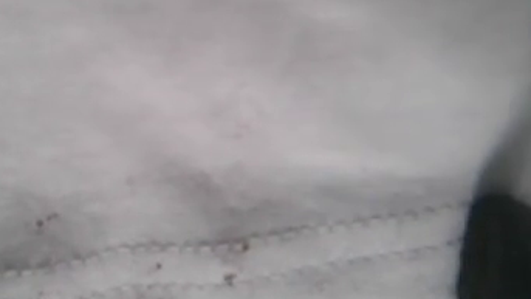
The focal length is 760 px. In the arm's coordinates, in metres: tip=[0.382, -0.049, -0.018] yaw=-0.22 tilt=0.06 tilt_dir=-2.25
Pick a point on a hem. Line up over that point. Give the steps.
Hem: at (198, 276)
Where the gripper would land: (169, 242)
Error right in the picture ≈ 0.004 m
Error up in the picture ≈ -0.006 m
Picture right, in the arm's axes = (cos(yaw), sin(yaw)) = (cos(-0.22), sin(-0.22)) = (0.976, -0.218)
Picture up, in the arm's axes = (-sin(yaw), cos(yaw)) = (0.218, 0.976)
Move = error right * picture right + error up * picture up = 0.004 * (0.976, -0.218) + (-0.006) * (0.218, 0.976) = (0.003, -0.007) m
New position = tip + move = (0.382, -0.049) + (0.003, -0.007) = (0.385, -0.056) m
Distance to move = sqrt(0.003^2 + (-0.007)^2) = 0.008 m
Lined up to begin with (within 0.02 m)? 0.008 < 0.02, so yes
